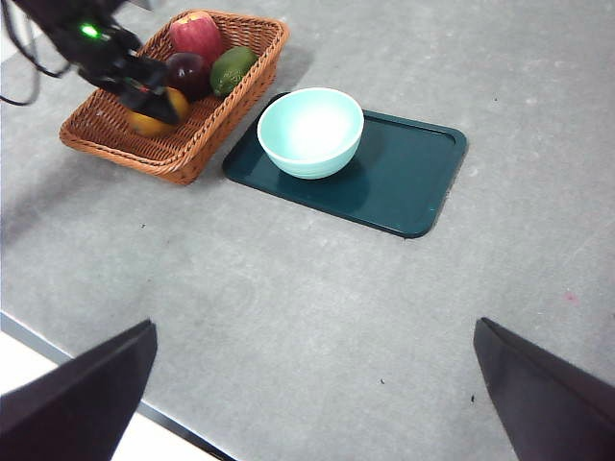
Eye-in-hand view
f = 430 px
### The bowl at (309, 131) within 0.23m of the fingers' ends?
no

### would 0.7m of forward travel leave the gripper short of the dark tray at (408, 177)
no

### The dark tray sits on which side of the fingers, left or right?
right

